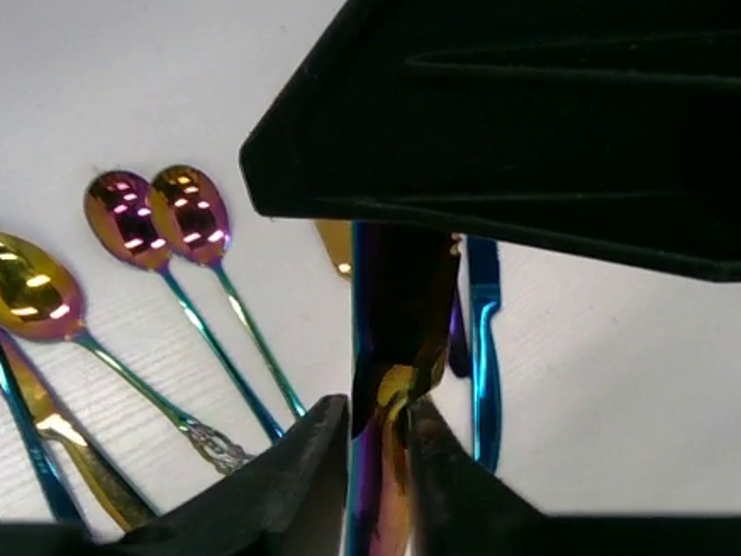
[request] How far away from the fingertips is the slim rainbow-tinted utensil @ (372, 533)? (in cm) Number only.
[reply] 2.7
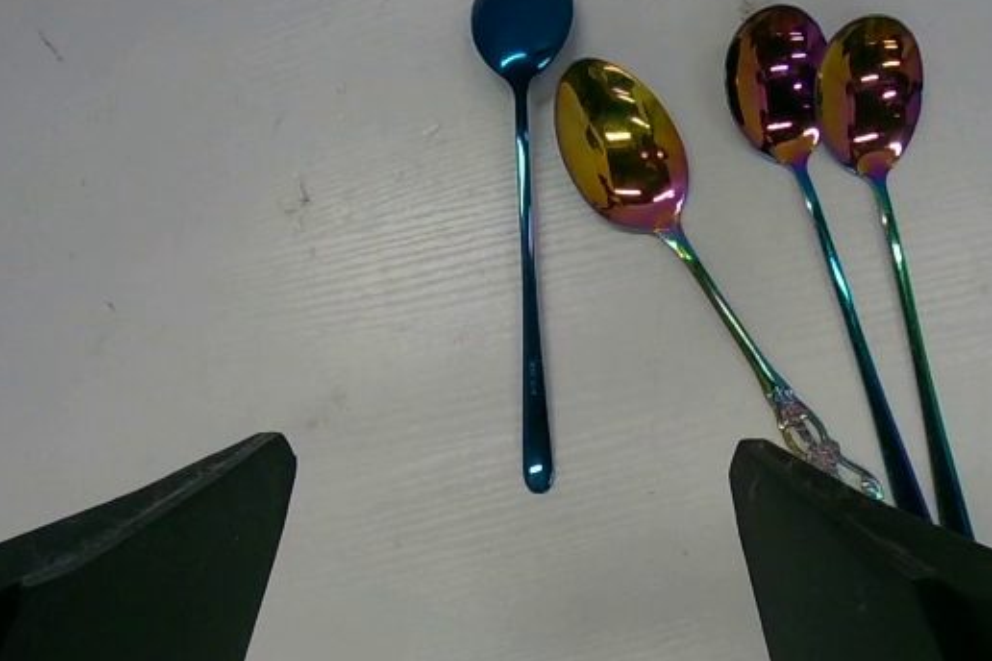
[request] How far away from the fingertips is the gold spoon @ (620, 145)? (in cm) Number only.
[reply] 15.3
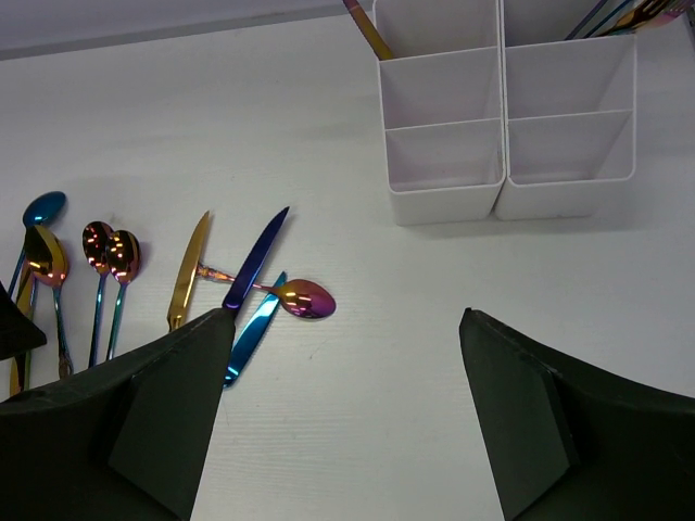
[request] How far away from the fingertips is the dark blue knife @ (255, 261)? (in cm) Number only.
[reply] 28.4
